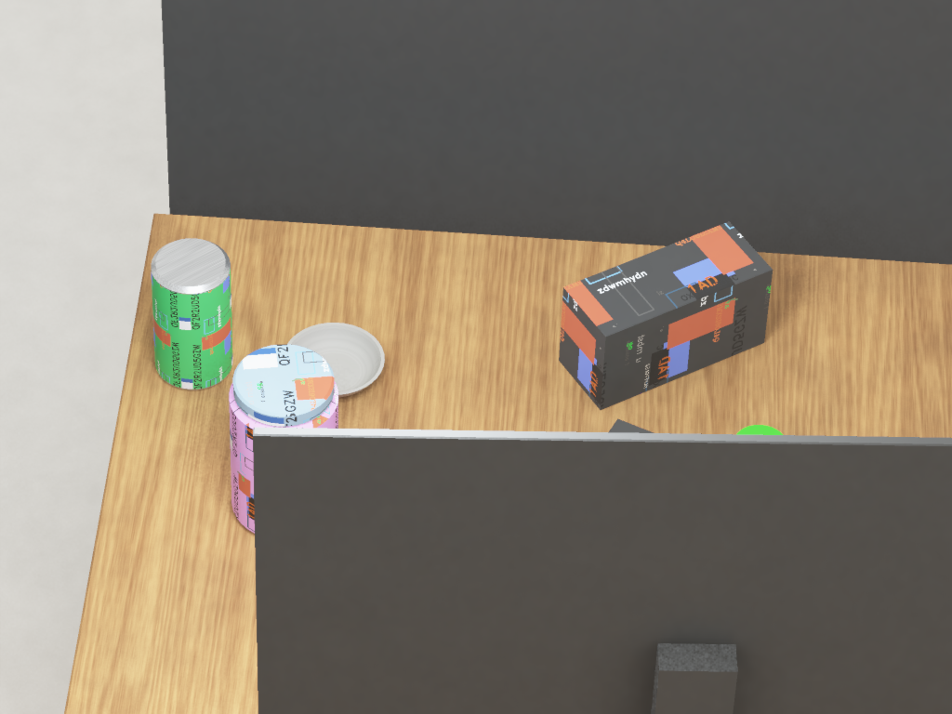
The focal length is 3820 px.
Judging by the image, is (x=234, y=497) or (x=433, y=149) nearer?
(x=234, y=497)

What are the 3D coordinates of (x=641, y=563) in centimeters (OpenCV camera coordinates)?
(11.3, 14.2, 262.6)

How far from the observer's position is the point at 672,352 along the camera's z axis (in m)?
3.230

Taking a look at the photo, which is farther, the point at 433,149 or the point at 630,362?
the point at 433,149

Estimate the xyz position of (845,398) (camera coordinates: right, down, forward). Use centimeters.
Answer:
(31.4, 3.5, 324.8)

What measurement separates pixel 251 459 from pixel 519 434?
55.5 cm

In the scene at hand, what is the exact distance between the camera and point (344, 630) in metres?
2.674

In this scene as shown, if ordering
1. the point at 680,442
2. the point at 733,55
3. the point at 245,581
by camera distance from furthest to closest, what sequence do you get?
the point at 733,55 → the point at 245,581 → the point at 680,442

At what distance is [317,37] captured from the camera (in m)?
3.445

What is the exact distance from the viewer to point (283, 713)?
2739 millimetres

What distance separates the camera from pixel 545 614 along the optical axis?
266.4cm

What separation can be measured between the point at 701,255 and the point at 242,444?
450 millimetres

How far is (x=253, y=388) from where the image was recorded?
119.24 inches

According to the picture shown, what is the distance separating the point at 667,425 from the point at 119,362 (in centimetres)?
145.2

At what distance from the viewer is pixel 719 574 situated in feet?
8.642

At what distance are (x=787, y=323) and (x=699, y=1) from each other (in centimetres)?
30.5

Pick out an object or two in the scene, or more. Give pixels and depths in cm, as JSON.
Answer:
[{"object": "bowl", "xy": [345, 353], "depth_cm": 326.2}, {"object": "box", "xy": [664, 315], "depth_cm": 318.9}]

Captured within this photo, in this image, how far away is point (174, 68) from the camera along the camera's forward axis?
137.08 inches
